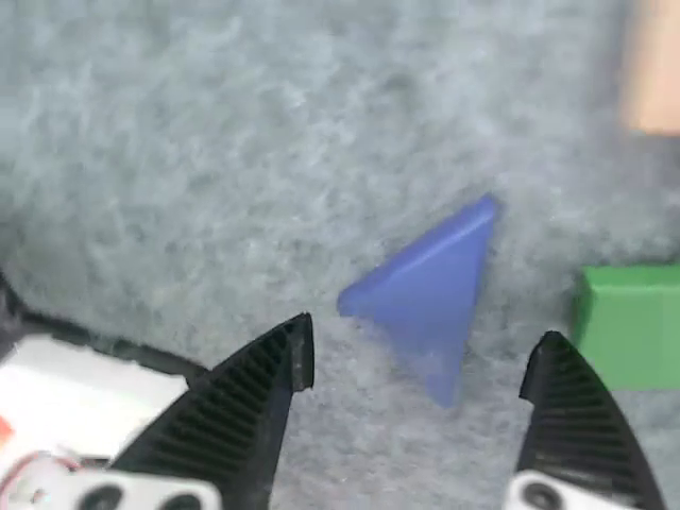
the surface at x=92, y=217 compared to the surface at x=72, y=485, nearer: the surface at x=72, y=485
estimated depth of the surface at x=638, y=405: 14.1 cm
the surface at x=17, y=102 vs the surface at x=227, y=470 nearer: the surface at x=227, y=470
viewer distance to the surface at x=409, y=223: 11.8 cm
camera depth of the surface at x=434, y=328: 12.5 cm
